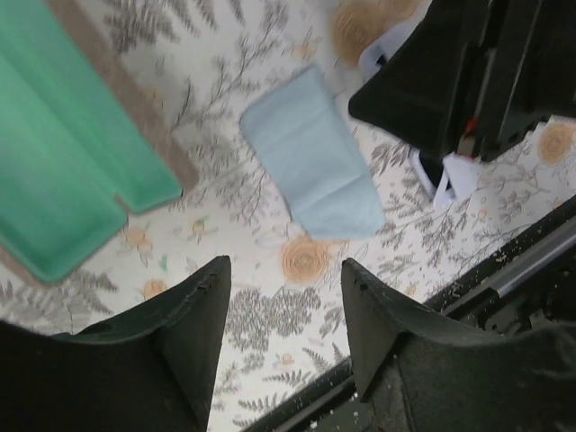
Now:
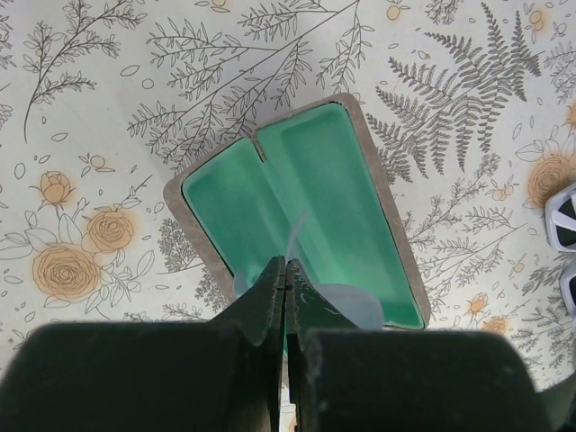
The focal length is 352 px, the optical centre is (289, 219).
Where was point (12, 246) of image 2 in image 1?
out of view
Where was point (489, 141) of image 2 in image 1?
out of view
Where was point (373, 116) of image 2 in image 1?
out of view
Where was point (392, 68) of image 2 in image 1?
out of view
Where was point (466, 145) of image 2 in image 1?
out of view
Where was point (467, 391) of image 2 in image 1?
on the gripper
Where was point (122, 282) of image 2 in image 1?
out of view
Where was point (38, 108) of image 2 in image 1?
out of view
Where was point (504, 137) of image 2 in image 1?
out of view
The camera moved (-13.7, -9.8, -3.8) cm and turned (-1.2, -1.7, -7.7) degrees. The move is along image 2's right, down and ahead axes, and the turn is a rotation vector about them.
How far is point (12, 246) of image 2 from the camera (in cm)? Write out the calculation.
Match in image 1: out of view, so can't triangulate
Depth ≈ 21.3 cm
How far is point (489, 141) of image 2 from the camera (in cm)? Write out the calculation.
Match in image 1: out of view, so can't triangulate
Depth ≈ 26.0 cm
